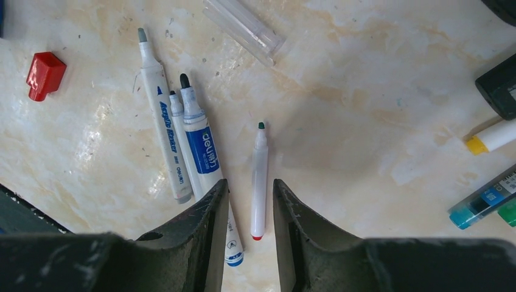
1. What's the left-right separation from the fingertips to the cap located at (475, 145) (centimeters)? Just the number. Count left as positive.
-10.9
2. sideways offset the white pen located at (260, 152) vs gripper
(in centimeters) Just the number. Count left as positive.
-0.6
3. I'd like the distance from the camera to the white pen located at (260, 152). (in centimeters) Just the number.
15.7
